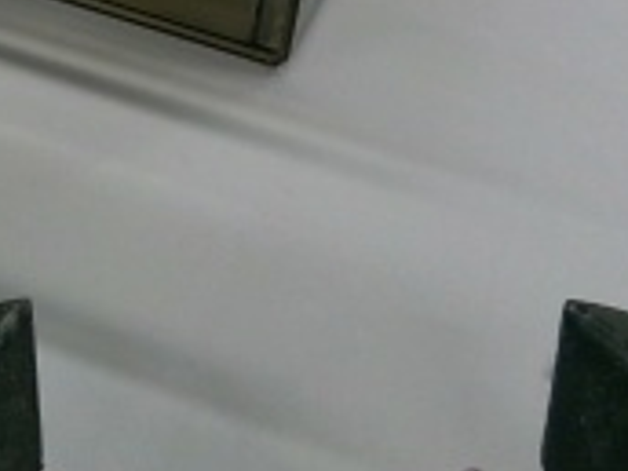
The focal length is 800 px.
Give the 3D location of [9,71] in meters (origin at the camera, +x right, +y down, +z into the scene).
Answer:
(-0.072, -0.039, 0.183)

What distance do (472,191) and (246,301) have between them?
63 millimetres

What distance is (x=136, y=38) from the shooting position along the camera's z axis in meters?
0.20

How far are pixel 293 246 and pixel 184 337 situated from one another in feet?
0.11

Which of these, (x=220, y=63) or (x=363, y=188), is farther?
(x=220, y=63)

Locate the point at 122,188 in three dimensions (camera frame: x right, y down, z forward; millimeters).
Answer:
(-41, -10, 165)

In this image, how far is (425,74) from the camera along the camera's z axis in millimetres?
213

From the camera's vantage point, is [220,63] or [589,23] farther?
[589,23]

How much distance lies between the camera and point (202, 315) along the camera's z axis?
0.481 feet

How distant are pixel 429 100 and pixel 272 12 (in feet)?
0.15

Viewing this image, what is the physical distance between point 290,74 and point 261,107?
0.052 ft

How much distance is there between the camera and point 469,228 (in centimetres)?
17.7

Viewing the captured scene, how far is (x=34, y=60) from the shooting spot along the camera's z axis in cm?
18.7

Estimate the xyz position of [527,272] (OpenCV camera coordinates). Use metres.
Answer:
(0.044, 0.008, 0.171)

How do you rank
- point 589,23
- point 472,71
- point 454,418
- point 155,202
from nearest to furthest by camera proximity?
point 454,418 < point 155,202 < point 472,71 < point 589,23

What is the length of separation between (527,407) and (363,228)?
0.161 ft

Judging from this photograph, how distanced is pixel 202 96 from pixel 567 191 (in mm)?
88

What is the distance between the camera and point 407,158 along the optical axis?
0.19m

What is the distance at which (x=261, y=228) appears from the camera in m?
0.17

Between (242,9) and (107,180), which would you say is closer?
(107,180)

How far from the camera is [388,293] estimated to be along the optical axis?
15.9cm

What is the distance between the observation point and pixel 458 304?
0.16m

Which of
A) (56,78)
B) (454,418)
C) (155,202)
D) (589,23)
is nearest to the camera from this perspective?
(454,418)
